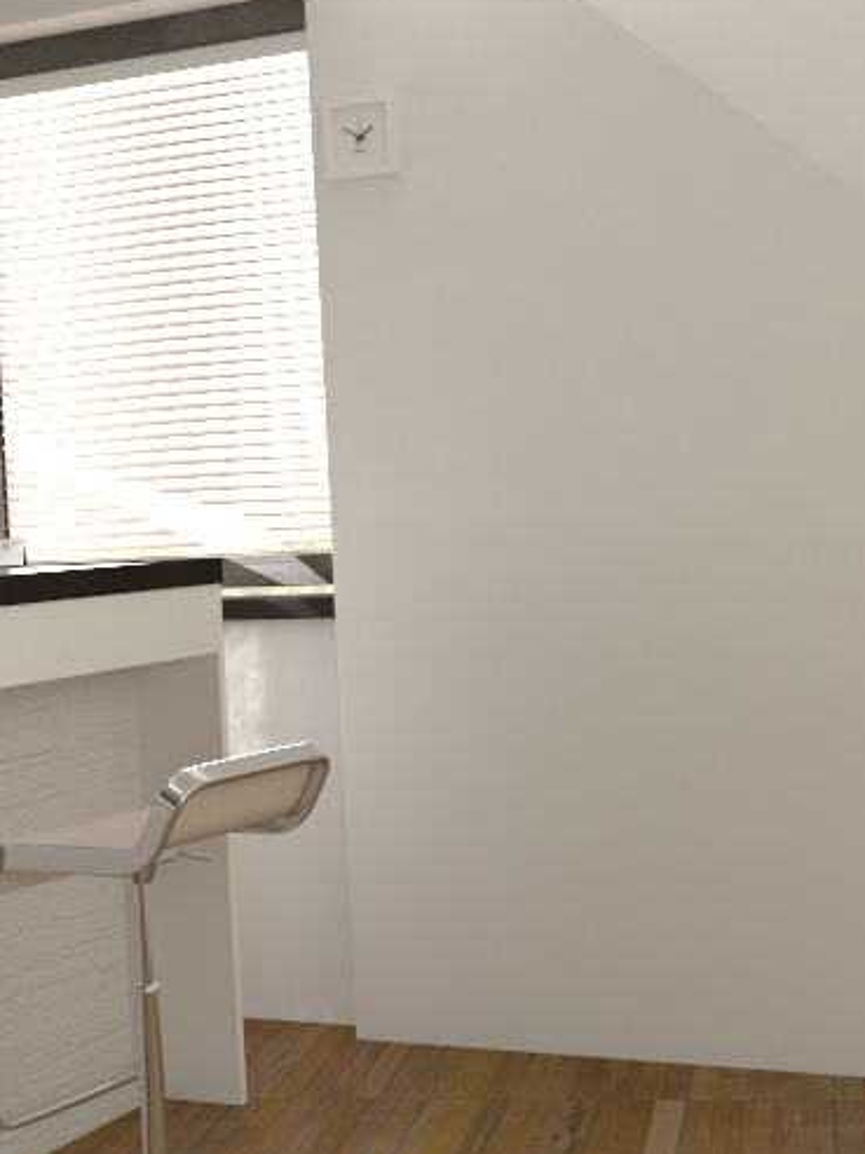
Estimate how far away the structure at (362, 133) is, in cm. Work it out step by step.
Opposite edges: (361, 99), (361, 177)
Actual span ≈ 17.6 cm
Span in pixels = 177 - 99 = 78 px
Focal length ≈ 2080 px
Depth = focal length * actual span / span in pixels = 2080 * 17.6 / 78 = 469.3 cm
